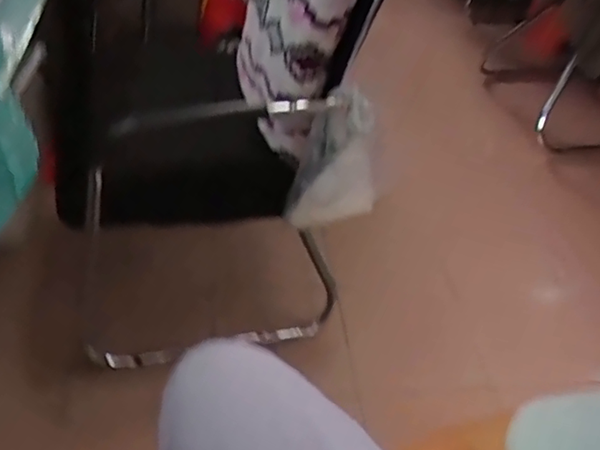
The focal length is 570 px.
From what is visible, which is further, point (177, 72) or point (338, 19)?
point (177, 72)

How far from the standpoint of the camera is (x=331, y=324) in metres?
1.22

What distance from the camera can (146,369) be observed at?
1127 millimetres

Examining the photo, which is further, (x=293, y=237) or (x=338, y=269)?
(x=338, y=269)

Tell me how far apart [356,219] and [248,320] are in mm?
394

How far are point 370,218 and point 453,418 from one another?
512mm

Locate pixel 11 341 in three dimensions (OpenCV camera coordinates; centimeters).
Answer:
(-63.0, 25.4, 124.4)

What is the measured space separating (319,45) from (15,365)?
98.3 cm

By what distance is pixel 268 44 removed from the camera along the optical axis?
33.86 inches

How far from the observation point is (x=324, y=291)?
115.0 centimetres

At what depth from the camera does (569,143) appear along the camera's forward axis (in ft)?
5.26

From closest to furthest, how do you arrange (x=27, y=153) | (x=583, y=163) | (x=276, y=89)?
(x=27, y=153) → (x=276, y=89) → (x=583, y=163)

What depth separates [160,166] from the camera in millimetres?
929

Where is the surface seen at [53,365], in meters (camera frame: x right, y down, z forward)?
(-0.550, 0.314, 1.272)

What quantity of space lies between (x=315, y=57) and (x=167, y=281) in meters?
0.63

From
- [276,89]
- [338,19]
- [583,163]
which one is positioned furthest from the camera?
[583,163]

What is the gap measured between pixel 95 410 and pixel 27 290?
0.30 metres

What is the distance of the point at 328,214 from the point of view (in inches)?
38.62

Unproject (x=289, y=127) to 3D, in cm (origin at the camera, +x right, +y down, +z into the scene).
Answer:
(-1.6, -14.8, 86.7)

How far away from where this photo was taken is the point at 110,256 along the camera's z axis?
1.19m

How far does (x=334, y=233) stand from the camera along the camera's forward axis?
104.1cm

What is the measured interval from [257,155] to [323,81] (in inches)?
6.54
